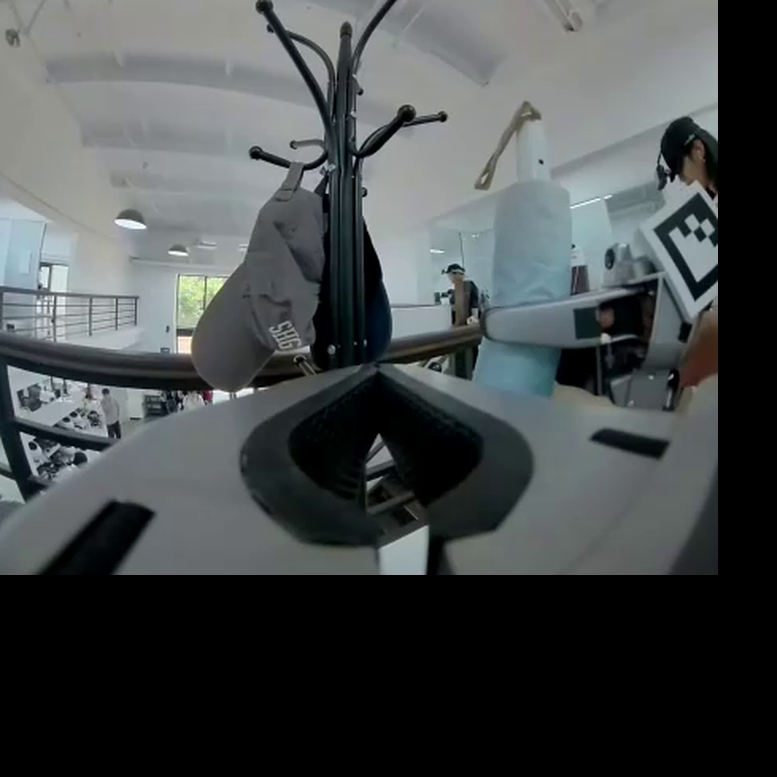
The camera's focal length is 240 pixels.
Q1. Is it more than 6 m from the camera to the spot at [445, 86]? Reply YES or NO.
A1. NO

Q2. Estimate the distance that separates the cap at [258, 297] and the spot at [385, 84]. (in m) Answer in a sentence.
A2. Taking depth into account, the cap at [258, 297] and the spot at [385, 84] are 3.52 m apart.

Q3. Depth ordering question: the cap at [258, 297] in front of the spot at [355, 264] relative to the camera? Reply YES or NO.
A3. YES

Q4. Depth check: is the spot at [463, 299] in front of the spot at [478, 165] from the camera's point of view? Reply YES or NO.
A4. NO

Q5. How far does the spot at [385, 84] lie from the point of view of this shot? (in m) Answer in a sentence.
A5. The distance from the camera to the spot at [385, 84] is 2.48 m.

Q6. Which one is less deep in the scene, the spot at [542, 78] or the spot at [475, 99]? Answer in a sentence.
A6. When the spot at [542, 78] and the spot at [475, 99] are compared by distance to the camera, the closer is the spot at [542, 78].

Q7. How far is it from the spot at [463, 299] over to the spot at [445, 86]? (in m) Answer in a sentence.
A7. Going straight from the spot at [463, 299] to the spot at [445, 86] covers 2.94 m.

